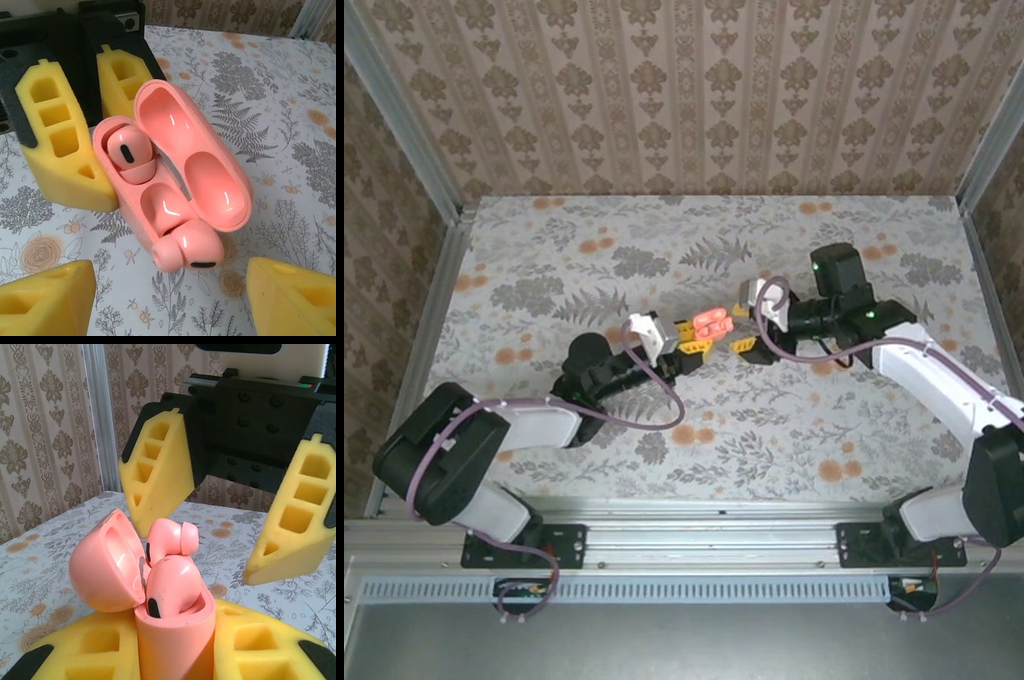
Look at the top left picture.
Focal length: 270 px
End effector frame, image vertical: up or down toward the empty socket at column 164, row 207? Use a full sentence.
In this camera frame, the fingers aim at the empty socket at column 164, row 207 once they move up.
For a student exercise: find the displacement, in the gripper frame, from the fingertips to the lid at column 211, row 157. Roughly is fine. Use a full sentence.
For the jaws to reach the lid at column 211, row 157, they need to travel 1 centimeter to the right, 4 centimeters up and 1 centimeter forward.
